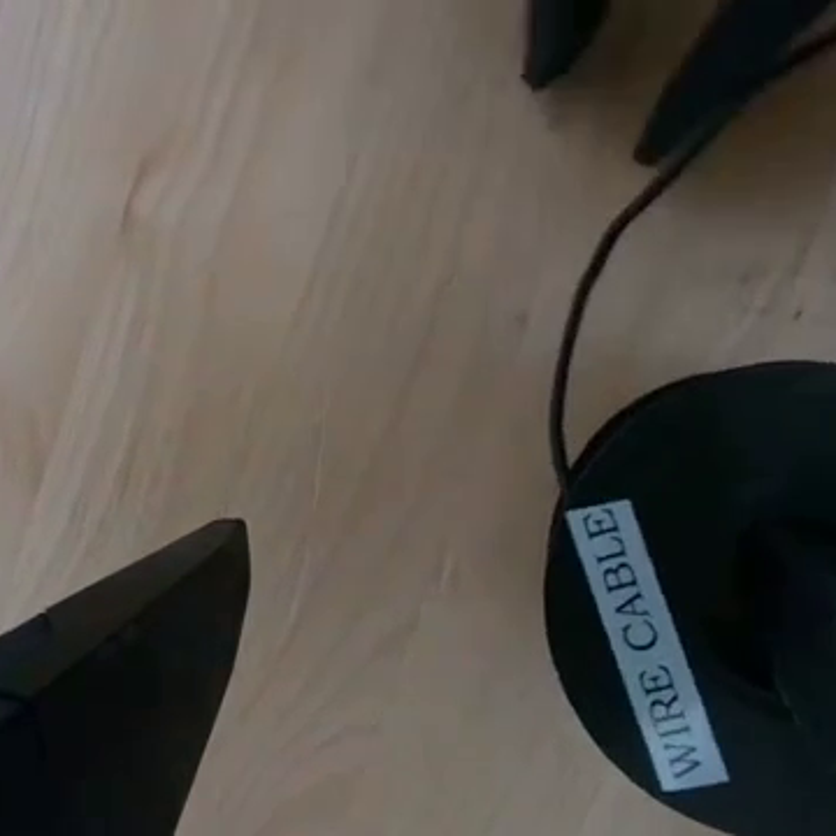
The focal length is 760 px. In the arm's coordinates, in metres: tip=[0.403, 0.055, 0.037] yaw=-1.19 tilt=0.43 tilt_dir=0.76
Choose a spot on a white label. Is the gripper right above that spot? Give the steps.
White label: at (656, 669)
Going straight down, the gripper lands at: (508, 533)
Gap right in the image ≈ 0.022 m
Gap up in the image ≈ -0.014 m
Image right, in the arm's axes = (cos(yaw), sin(yaw)) = (cos(-1.19), sin(-1.19)) = (0.372, -0.928)
Image up, in the arm's axes = (-sin(yaw), cos(yaw)) = (0.928, 0.372)
Move = gap right * image right + gap up * image up = 0.022 * (0.372, -0.928) + (-0.014) * (0.928, 0.372) = (-0.005, -0.026) m
Target = tip + move = (0.403, 0.055) + (-0.005, -0.026) = (0.398, 0.029) m
Length of the move = sqrt((-0.005)^2 + (-0.026)^2) = 0.026 m
Lined up (within 0.02 m)? 0.026 >= 0.02, so no
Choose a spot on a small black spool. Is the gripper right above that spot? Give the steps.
Small black spool: at (732, 453)
Going straight down, the gripper lands at: (508, 533)
Gap right in the image ≈ 0.033 m
Gap up in the image ≈ 0.015 m
Image right, in the arm's axes = (cos(yaw), sin(yaw)) = (cos(-1.19), sin(-1.19)) = (0.372, -0.928)
Image up, in the arm's axes = (-sin(yaw), cos(yaw)) = (0.928, 0.372)
Move = gap right * image right + gap up * image up = 0.033 * (0.372, -0.928) + 0.015 * (0.928, 0.372) = (0.026, -0.025) m
Target = tip + move = (0.403, 0.055) + (0.026, -0.025) = (0.429, 0.030) m
Length of the move = sqrt(0.026^2 + (-0.025)^2) = 0.036 m
Lined up (within 0.02 m)? 0.036 >= 0.02, so no
